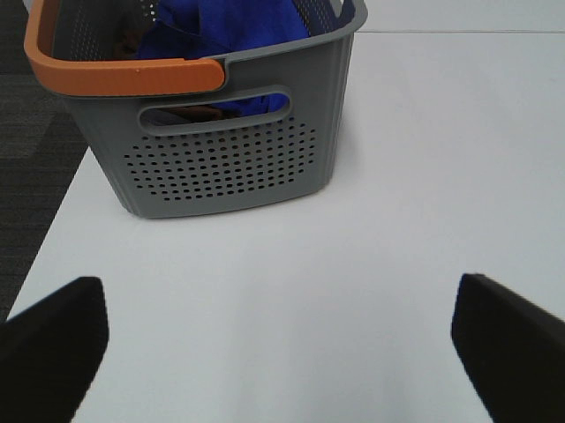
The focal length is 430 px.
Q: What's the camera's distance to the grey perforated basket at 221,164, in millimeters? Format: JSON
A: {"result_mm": 398}
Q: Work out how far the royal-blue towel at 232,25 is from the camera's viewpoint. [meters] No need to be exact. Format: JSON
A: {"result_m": 0.53}
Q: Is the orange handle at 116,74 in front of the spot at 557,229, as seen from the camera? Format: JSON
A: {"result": true}
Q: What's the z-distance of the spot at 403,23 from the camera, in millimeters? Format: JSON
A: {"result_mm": 711}
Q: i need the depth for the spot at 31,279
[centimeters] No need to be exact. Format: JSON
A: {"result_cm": 42}
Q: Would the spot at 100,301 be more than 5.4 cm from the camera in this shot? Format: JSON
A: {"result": true}
